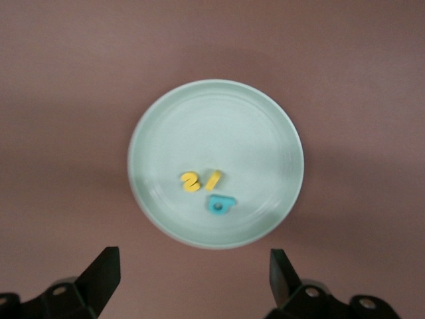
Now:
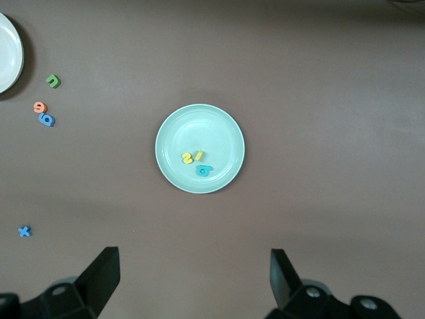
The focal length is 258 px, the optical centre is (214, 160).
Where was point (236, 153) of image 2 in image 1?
[284, 177]
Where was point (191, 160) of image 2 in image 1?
[198, 186]
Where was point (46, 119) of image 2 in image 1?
out of view
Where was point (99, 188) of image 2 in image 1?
[38, 223]
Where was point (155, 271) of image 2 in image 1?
out of view
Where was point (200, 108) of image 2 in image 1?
[218, 88]
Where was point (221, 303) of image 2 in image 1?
out of view
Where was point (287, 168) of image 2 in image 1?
[377, 207]
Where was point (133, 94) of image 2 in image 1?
[86, 53]
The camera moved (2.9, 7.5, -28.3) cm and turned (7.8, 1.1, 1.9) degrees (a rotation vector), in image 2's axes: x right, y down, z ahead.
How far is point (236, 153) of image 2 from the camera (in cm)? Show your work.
In image 1: (284, 177)
Lens distortion: small
Without the rotation = (284, 177) rotated by (-7.8, -1.1, -1.9) degrees = (281, 210)
Parallax in y = 210 - 153 = 57 px
Pixels from centre = 210 - 160 = 50 px
Depth = (focal length * move down - pixels from centre * move ahead) / parallax = (258 * 7.5 - 50 * (-28.3)) / 57 = (1935 - (-1415)) / 57 = 3350 / 57 = 58.8 cm
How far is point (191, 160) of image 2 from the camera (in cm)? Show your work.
In image 1: (198, 186)
Lens distortion: small
Without the rotation = (198, 186) rotated by (-7.8, -1.1, -1.9) degrees = (194, 223)
Parallax in y = 223 - 160 = 63 px
Pixels from centre = 223 - 160 = 63 px
Depth = (focal length * move down - pixels from centre * move ahead) / parallax = (258 * 7.5 - 63 * (-28.3)) / 63 = (1935 - (-1782.9)) / 63 = 3717.9 / 63 = 59.0 cm
